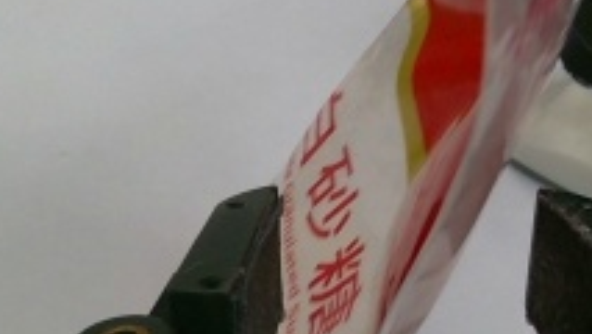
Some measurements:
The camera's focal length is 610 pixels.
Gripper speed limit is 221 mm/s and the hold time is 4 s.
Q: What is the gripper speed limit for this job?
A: 221 mm/s
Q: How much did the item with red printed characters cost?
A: The photo doesn't show what it cost, so I can't tell.
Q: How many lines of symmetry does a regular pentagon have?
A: A regular pentagon has five lines of symmetry.
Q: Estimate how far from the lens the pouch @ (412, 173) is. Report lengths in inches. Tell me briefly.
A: It's about 5.1 inches away.
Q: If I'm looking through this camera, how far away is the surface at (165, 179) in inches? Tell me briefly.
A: Roughly 10.7 inches from the viewpoint.
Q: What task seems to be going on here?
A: Gripping a sugar packet
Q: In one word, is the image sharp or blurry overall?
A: Blurry
